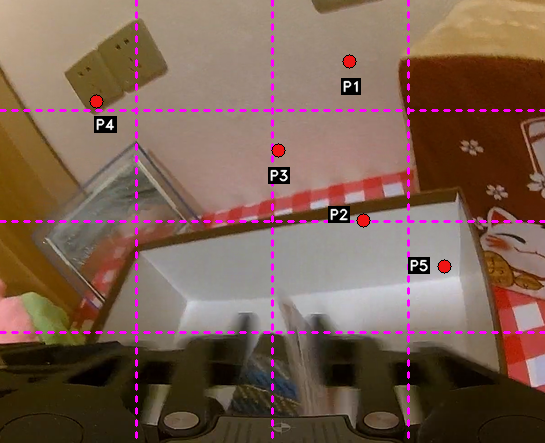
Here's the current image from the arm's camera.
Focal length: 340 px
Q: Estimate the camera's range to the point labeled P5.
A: 29.6 centimeters
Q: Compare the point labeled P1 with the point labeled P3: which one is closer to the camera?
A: the point labeled P1
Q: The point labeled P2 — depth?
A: 27.9 centimeters
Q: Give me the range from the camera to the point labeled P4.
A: 46.9 centimeters
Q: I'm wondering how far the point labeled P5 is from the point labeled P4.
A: 53.3 centimeters
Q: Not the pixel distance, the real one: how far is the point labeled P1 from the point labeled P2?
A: 22.3 centimeters
